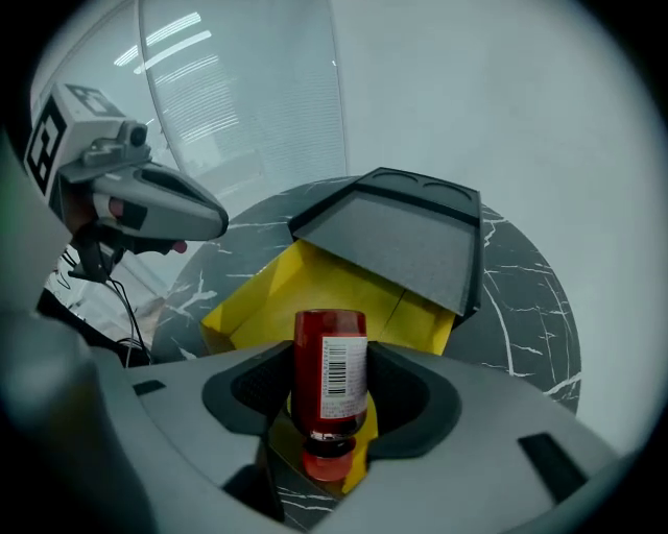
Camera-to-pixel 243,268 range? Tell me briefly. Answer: 260 millimetres or so.
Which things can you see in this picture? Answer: Red bottle, yellow box, dark tray-like lid, round table, two grippers, cables, a hand.
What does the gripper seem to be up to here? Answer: It seems to be moving a held item into or out of an open container.
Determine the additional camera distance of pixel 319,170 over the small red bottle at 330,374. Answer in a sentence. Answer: Pixel 319,170 is 956 millimetres farther back.
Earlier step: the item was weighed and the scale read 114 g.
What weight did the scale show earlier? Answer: 114 g
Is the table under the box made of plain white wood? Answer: No, it's dark with white marble-like veins.
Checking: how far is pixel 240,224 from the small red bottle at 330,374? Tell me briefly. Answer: approx 437 millimetres
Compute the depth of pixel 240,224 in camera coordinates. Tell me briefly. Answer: Depth: 384 millimetres.
